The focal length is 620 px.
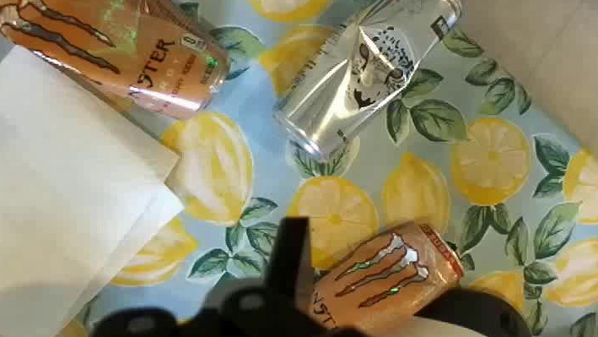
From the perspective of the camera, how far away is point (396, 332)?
0.51 meters

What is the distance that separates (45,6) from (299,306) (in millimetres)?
326

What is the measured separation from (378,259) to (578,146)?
207mm

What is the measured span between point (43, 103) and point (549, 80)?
1.11 metres

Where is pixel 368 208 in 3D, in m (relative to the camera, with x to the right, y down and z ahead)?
(0.056, 0.032, 0.498)

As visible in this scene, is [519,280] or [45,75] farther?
[519,280]

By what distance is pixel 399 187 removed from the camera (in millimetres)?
499

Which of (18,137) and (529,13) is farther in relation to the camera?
(529,13)

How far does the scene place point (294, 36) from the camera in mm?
467

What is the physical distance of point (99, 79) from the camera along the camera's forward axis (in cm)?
39.9

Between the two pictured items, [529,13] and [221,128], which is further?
[529,13]

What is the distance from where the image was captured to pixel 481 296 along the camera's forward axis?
1.687 ft

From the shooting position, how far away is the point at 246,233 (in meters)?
0.49

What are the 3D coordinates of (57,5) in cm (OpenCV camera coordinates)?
(-14.4, -9.9, 39.1)

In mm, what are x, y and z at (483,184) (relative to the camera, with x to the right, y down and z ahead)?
(156, 14, 510)

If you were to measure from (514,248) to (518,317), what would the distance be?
0.193 ft

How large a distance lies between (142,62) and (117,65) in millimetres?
15

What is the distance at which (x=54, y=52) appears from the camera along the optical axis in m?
0.39

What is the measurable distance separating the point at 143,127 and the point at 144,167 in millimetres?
29

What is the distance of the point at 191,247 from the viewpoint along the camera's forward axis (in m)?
0.48

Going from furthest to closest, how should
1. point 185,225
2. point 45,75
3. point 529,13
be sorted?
point 529,13
point 185,225
point 45,75

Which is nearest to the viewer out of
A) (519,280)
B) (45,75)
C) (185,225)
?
(45,75)

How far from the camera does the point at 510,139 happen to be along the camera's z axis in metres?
0.51
